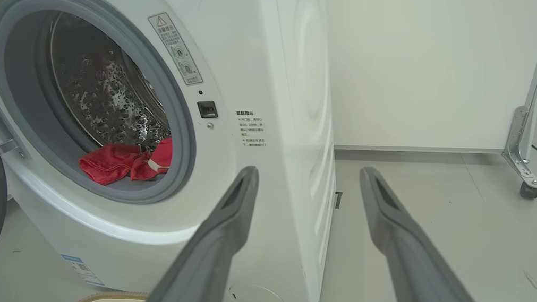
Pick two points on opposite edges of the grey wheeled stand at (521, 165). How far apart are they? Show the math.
Actual size ≈ 27.3 cm
Endpoints: (512, 117), (528, 198)
Size in pixels = sqrt((528 - 512)^2 + (198 - 117)^2) = 83 px
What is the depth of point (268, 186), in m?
0.352
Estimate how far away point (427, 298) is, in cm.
5.9
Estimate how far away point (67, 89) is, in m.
0.476
